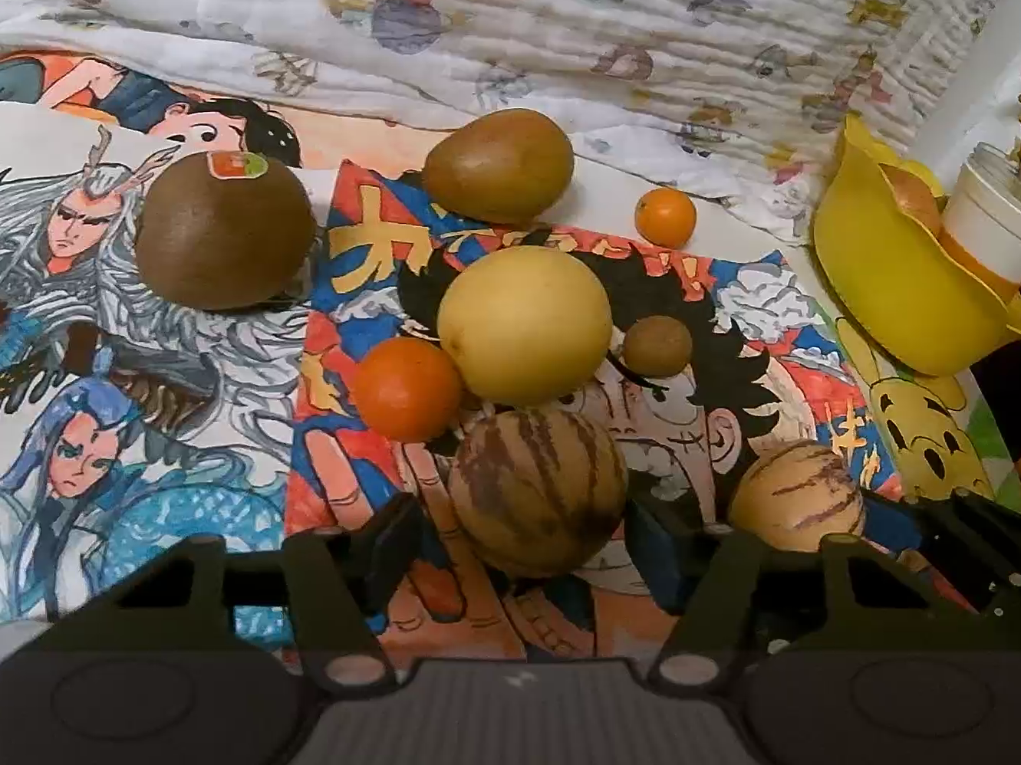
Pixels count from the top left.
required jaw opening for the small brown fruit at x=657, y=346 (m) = 0.030
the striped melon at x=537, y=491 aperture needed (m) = 0.048
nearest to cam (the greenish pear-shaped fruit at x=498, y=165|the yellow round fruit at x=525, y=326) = yellow round fruit
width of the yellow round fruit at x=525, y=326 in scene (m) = 0.055
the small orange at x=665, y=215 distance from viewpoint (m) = 0.298
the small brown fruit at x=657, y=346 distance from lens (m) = 0.228
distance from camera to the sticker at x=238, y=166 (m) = 0.159
